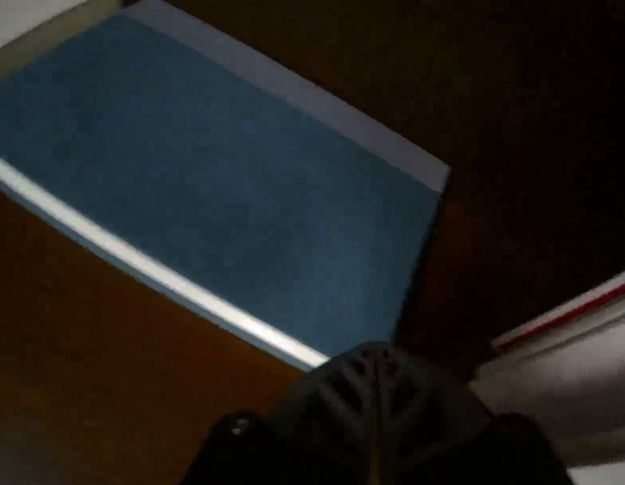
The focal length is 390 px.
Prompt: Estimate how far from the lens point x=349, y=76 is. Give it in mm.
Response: About 245 mm from the camera.

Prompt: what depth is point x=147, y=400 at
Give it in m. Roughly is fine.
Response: Looks like 0.17 m.

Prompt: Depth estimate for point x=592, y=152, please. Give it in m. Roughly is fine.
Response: I'd estimate 0.20 m.

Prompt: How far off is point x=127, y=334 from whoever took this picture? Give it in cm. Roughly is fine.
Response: Its depth is about 18 cm.

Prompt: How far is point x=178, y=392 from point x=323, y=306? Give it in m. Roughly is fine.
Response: approx 0.07 m

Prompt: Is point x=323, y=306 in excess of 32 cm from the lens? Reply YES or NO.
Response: NO

